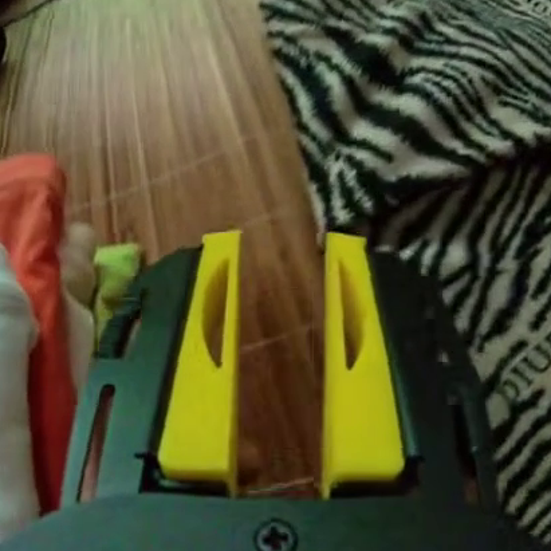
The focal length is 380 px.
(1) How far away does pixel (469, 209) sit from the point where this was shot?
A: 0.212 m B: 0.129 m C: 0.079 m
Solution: A
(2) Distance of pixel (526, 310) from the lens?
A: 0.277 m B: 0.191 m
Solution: B
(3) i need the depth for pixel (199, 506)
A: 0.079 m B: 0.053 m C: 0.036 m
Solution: B
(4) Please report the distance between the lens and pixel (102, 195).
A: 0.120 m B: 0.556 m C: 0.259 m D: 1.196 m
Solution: C
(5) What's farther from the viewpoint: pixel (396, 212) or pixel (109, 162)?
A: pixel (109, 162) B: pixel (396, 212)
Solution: A
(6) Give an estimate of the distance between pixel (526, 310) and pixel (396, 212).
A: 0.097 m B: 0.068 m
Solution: A
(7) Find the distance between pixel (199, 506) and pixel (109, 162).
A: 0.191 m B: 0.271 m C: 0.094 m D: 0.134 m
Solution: B
